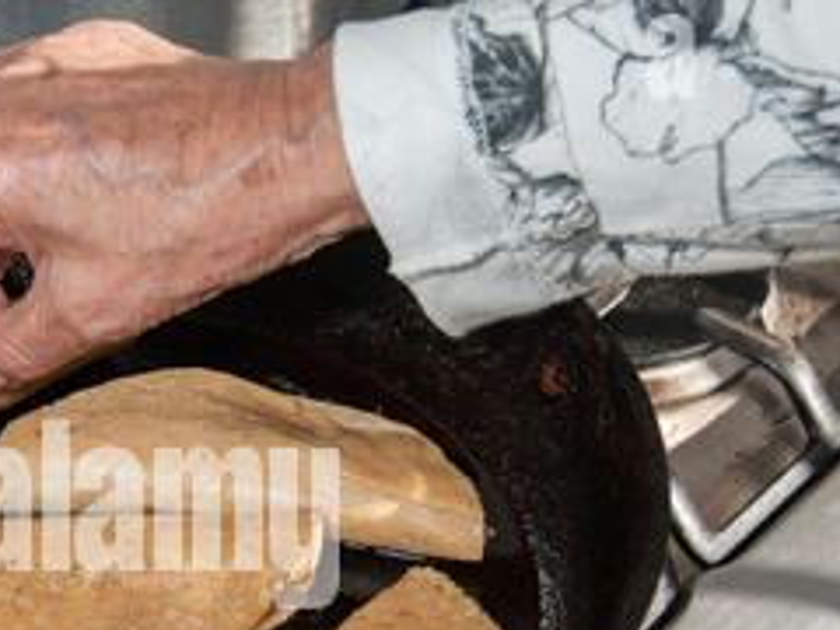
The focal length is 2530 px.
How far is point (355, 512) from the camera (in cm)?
72.5
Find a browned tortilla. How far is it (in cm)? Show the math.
Pixel: (246, 425)
Edge pixels: (8, 425), (477, 495)
Size in pixels = √((477 − 8)² + (495 − 425)²) = 474 px
Physical size ≈ 13.9 cm
Depth = focal length × physical size ÷ size in pixels = 2530 × 13.9 ÷ 474 = 74.2 cm
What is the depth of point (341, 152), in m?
0.623
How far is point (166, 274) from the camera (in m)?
0.648
